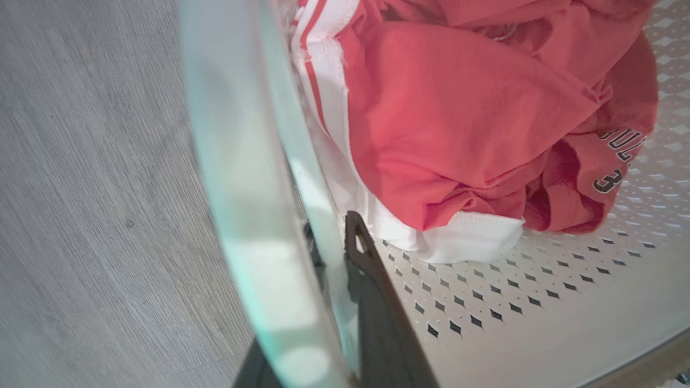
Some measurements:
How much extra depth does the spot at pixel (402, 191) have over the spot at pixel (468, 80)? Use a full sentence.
The spot at pixel (402, 191) is more remote from the camera than the spot at pixel (468, 80) by 2.0 centimeters.
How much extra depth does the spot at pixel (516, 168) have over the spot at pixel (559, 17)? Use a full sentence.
The spot at pixel (516, 168) is more remote from the camera than the spot at pixel (559, 17) by 3.4 centimeters.
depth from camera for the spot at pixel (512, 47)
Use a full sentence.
The depth of the spot at pixel (512, 47) is 12.2 centimeters.
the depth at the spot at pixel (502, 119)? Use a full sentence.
The camera sees the spot at pixel (502, 119) at a depth of 13.1 centimeters.
